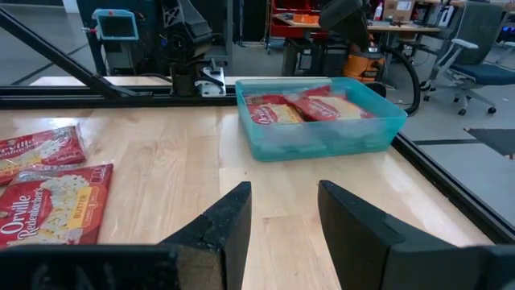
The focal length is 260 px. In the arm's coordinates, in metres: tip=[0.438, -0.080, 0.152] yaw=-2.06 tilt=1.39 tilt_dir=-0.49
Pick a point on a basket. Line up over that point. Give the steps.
Basket: pixel (323, 141)
Spot straight below the gripper: below the picture
Error right in the picture ≈ 0.089 m
Error up in the picture ≈ 0.254 m
Picture right, in the arm's axes = (cos(yaw), sin(yaw)) = (cos(-2.06), sin(-2.06)) = (-0.470, -0.883)
Picture up, in the arm's axes = (-sin(yaw), cos(yaw)) = (0.883, -0.470)
Move = error right × picture right + error up × picture up = 0.089 × (-0.470, -0.883) + 0.254 × (0.883, -0.470) = (0.182, -0.198) m
New position = tip + move = (0.438, -0.080) + (0.182, -0.198) = (0.620, -0.278) m
Length of the move = √(0.182² + (-0.198)²) = 0.269 m
Lined up before moving (within 0.02 m)? 0.269 ≥ 0.02, so no
